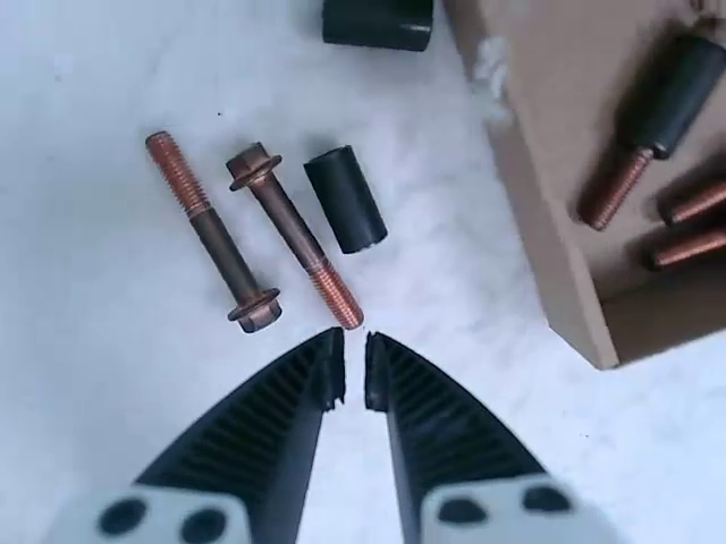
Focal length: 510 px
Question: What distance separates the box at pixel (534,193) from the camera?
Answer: Approximately 15.8 cm

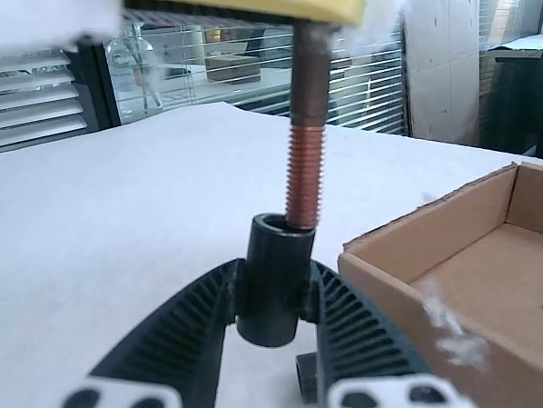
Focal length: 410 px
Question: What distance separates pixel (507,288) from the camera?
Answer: Approximately 21.6 cm

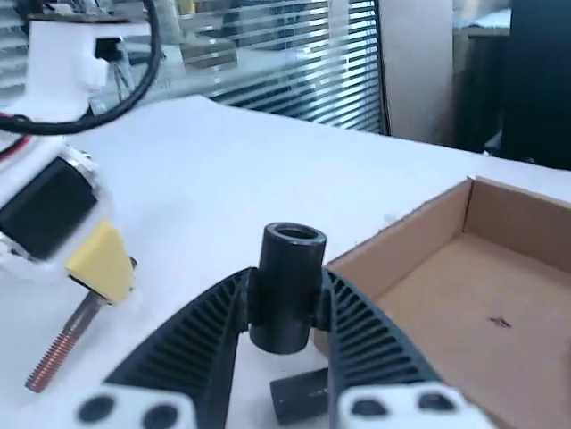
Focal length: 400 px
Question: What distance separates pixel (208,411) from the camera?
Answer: Approximately 7.8 cm

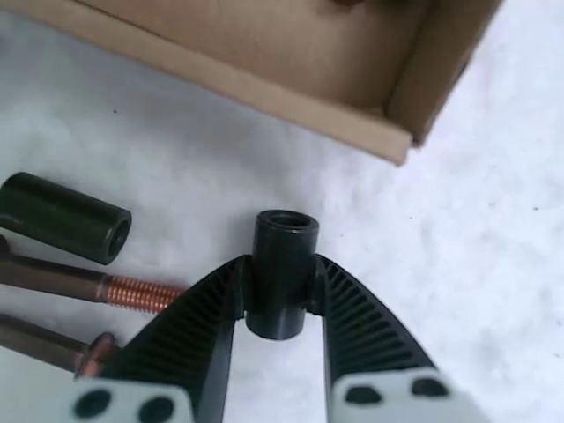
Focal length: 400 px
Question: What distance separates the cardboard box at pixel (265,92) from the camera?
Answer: Approximately 7.1 cm

